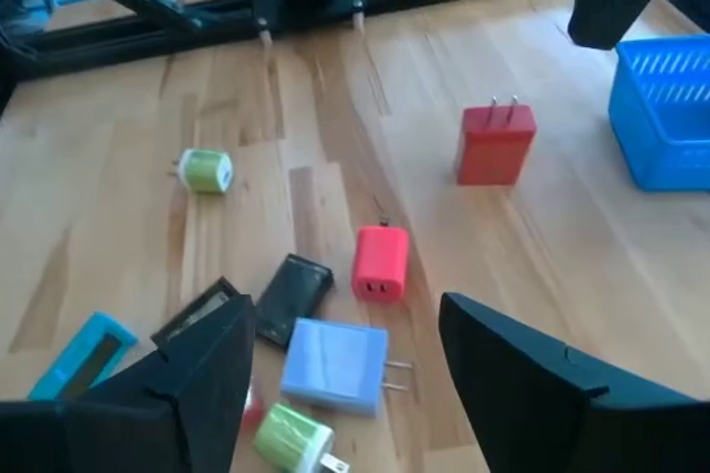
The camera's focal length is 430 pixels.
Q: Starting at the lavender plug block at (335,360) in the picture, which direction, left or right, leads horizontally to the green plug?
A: left
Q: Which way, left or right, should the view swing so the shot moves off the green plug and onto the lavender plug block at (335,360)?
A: right
